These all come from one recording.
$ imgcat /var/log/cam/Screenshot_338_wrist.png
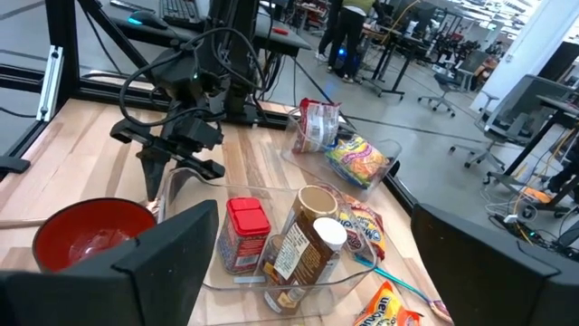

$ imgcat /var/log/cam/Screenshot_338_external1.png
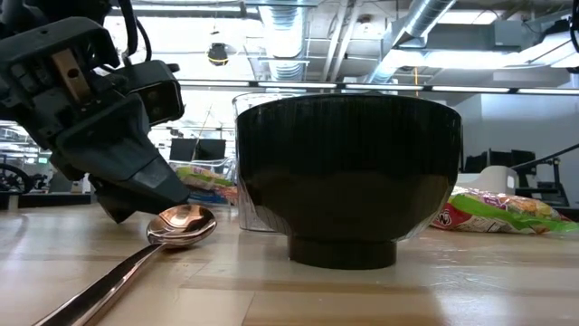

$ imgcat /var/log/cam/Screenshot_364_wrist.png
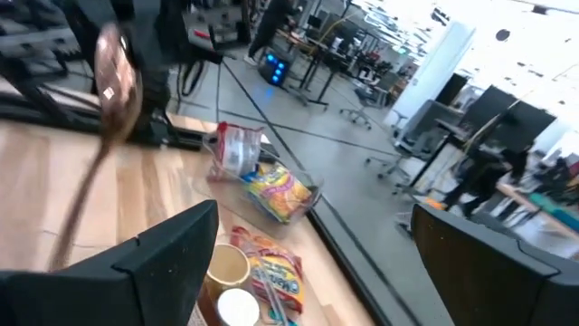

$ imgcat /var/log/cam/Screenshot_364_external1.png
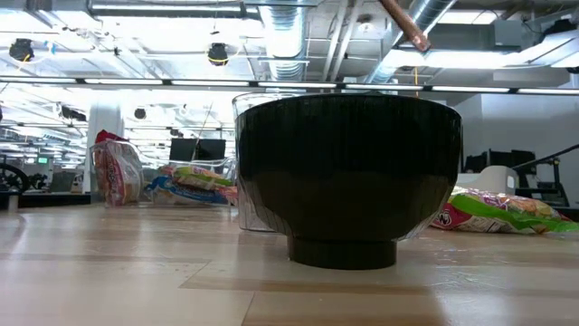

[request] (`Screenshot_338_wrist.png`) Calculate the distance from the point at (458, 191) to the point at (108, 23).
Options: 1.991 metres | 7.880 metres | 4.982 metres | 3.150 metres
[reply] 3.150 metres
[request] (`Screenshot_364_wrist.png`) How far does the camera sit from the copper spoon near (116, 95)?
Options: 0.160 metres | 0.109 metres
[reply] 0.160 metres
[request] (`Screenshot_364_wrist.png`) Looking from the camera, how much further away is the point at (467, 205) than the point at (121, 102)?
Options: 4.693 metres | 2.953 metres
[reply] 2.953 metres
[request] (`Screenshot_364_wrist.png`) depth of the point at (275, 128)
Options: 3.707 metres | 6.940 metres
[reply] 3.707 metres
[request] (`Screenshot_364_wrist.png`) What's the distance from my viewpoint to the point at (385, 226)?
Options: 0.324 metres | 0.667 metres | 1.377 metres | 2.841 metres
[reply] 2.841 metres
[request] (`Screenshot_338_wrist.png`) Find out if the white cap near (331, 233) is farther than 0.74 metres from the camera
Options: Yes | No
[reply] No
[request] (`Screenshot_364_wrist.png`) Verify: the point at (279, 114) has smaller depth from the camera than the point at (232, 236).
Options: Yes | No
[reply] No
